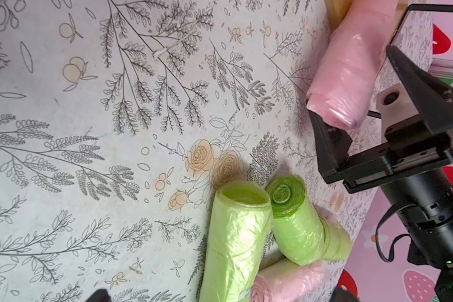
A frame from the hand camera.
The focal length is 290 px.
Would the fingertips move past the green roll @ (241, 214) with the gripper advancing 20 cm?
Answer:
Yes
Is the green roll to the left or right of the gripper in the image?
Answer:
right
